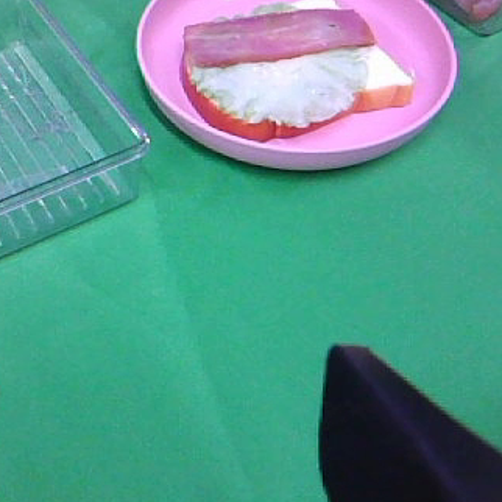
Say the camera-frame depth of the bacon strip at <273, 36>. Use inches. 20.3in.
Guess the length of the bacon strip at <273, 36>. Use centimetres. 12.5cm.
